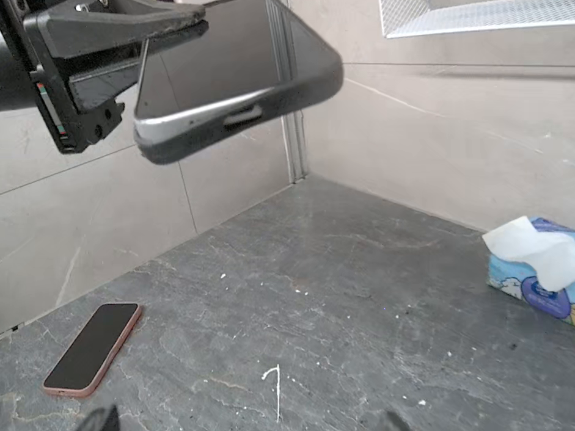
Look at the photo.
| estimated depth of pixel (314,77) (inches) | 5.3 |
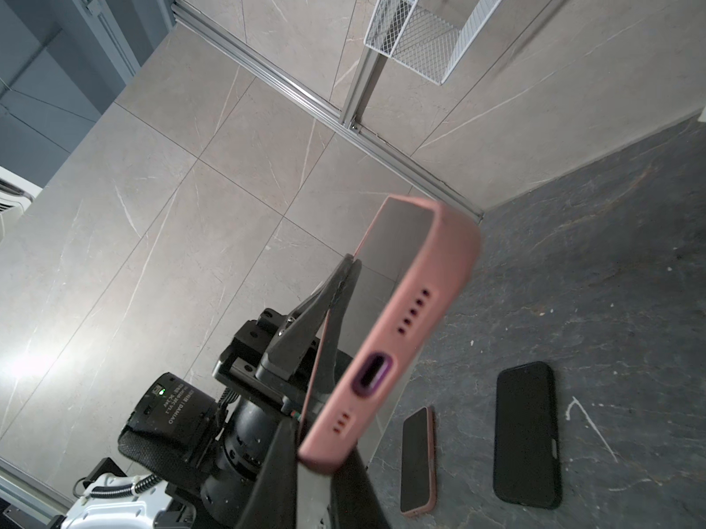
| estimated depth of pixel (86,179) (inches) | 24.4 |
